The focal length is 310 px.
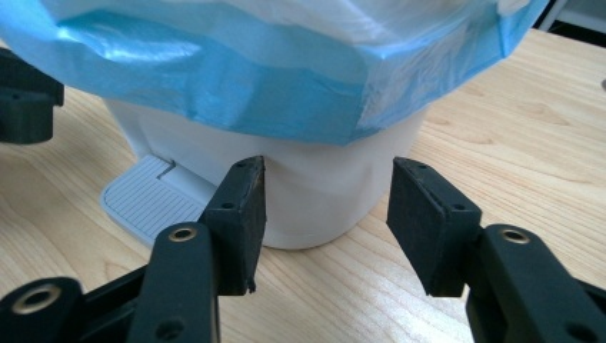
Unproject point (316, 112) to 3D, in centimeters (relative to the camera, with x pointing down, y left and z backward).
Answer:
(-1.8, -0.4, -9.3)

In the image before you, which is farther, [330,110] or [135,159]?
[135,159]

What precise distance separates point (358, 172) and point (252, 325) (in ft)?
0.278

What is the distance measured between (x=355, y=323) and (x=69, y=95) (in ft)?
0.878

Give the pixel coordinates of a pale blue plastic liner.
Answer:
(236,79)

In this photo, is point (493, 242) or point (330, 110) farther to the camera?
point (330, 110)

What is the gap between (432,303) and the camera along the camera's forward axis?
15.1 centimetres

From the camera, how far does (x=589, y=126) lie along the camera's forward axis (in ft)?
0.807

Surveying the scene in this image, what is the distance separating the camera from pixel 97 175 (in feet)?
0.641

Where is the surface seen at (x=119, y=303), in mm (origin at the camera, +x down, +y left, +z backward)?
(27, 38, -64)

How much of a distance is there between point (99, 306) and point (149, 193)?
10.9 cm

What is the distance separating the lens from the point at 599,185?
206 millimetres

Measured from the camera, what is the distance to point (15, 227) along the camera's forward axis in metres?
0.168

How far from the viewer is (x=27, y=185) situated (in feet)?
0.615

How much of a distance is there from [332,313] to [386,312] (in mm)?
26

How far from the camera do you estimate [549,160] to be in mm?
218

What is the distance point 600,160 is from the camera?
22.1 cm

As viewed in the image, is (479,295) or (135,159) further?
(135,159)
